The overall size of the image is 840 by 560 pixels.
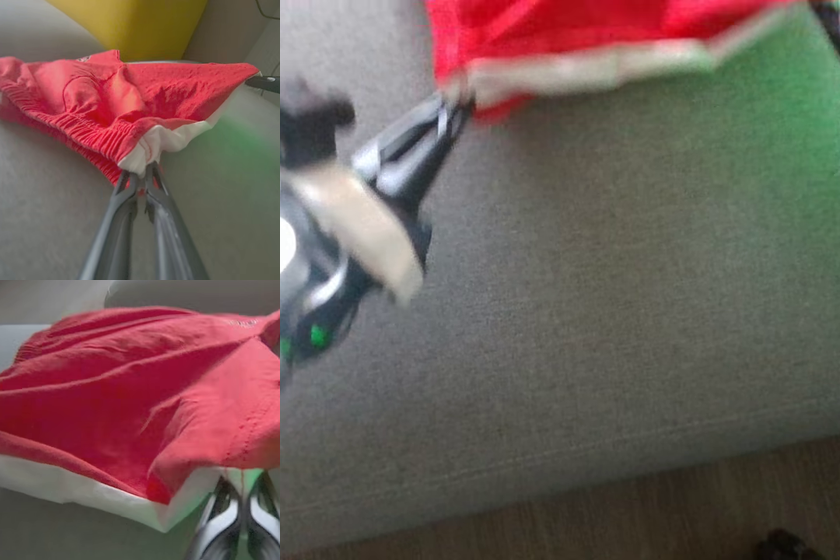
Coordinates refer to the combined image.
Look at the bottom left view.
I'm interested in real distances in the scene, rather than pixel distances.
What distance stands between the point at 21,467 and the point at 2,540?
0.071m

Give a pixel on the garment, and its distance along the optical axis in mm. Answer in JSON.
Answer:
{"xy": [140, 393], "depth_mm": 222}

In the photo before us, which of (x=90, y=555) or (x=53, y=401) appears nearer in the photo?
(x=90, y=555)

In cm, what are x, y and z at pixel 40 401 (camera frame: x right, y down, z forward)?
(-6.2, -1.1, 23.2)

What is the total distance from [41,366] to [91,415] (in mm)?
57

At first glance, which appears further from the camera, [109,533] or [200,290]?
[200,290]

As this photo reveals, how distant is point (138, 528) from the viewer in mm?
188

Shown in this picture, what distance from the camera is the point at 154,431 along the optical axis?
206mm

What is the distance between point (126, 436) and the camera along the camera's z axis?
21.5 cm

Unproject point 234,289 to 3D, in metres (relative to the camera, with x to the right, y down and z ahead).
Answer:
(0.145, -0.207, 0.476)

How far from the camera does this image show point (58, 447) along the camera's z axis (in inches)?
8.81

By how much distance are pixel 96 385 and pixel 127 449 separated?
0.049 meters

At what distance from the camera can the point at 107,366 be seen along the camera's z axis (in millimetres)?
242

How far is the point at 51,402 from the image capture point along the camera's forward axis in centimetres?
23.1

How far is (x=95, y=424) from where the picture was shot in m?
0.225

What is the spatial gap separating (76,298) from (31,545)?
5.075 feet

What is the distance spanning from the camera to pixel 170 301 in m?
0.545

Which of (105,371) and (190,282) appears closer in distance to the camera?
(105,371)
